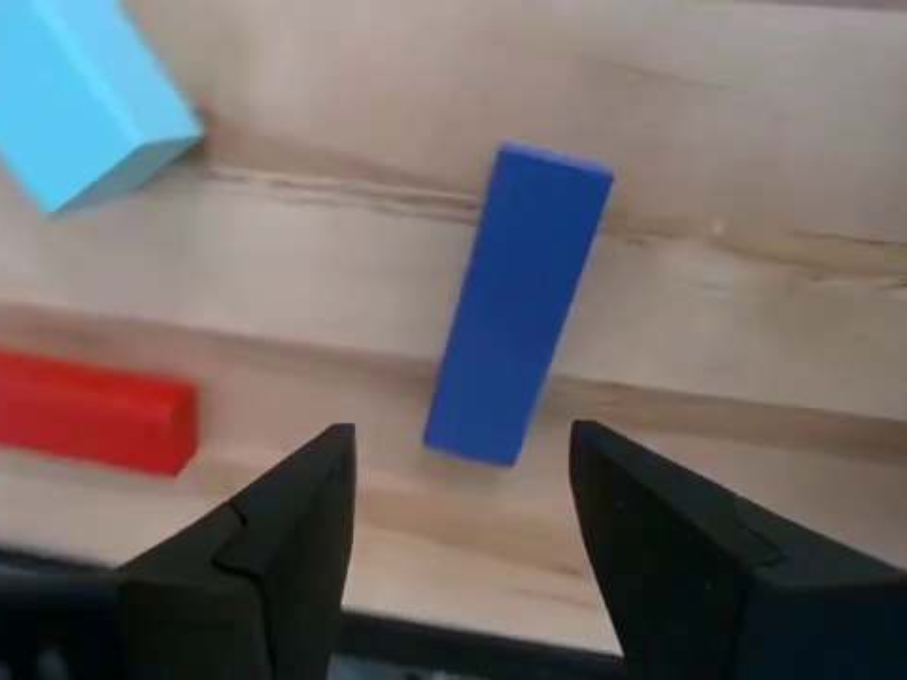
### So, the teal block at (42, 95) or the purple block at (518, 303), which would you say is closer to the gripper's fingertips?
The purple block.

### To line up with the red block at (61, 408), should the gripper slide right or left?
Left.

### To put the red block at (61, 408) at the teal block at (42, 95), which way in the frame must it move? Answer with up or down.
Up.

